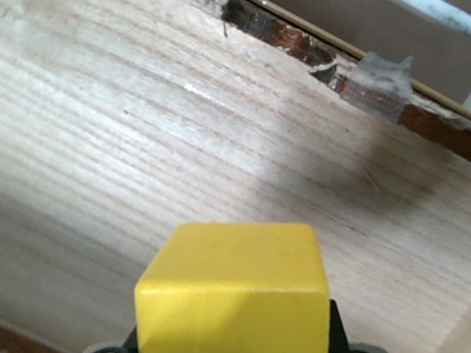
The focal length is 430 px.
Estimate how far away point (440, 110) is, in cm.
13.8
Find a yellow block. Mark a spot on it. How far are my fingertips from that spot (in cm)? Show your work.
Where the fingertips would meet: pixel (247, 322), depth ≈ 16.4 cm
Yellow block: pixel (232, 297), depth ≈ 10.7 cm
Ahead = object depth − fingertip depth = 10.7 − 16.4 = -5.7 cm
Right of the fingertips ≈ 0.0 cm
Down from the fingertips ≈ -2.7 cm
Total distance = √(ahead² + right² + down²) = √((-5.7)² + 0.0² + (-2.7)²) = 6.3 cm
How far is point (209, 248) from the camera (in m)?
0.130
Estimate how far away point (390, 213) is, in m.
0.220
